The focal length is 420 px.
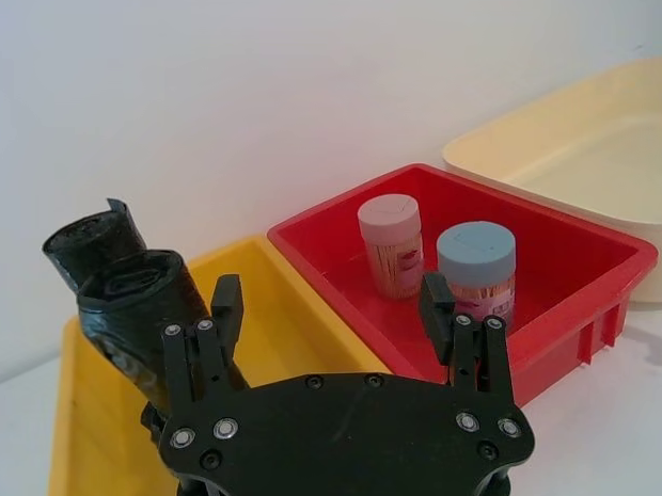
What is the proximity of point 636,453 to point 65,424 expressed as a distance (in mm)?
343

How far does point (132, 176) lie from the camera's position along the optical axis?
0.371m

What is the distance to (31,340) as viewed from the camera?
0.374 metres

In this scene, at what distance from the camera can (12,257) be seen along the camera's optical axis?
34.2 cm

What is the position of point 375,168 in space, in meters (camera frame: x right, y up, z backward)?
(0.054, 0.097, -0.512)

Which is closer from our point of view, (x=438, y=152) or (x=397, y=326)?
(x=397, y=326)

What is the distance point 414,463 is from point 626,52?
787mm

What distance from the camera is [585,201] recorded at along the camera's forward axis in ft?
1.578

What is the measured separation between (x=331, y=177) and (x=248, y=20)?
180mm

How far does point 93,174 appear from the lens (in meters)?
0.353

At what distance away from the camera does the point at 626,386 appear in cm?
27.8

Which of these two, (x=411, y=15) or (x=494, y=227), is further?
(x=411, y=15)

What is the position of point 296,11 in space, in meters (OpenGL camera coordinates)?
(-0.033, 0.224, -0.395)

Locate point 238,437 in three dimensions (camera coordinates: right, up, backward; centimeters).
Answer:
(-2.3, -4.8, -10.5)

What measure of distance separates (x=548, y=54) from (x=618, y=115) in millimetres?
131

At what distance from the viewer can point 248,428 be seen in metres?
0.107

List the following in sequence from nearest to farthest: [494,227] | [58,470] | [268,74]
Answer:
[58,470] → [494,227] → [268,74]

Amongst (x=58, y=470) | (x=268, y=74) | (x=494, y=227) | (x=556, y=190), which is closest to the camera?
(x=58, y=470)

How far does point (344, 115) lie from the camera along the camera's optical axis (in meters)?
0.465

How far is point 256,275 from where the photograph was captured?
1.305 ft

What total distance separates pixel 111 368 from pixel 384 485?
31.3cm

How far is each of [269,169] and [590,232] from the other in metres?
0.295
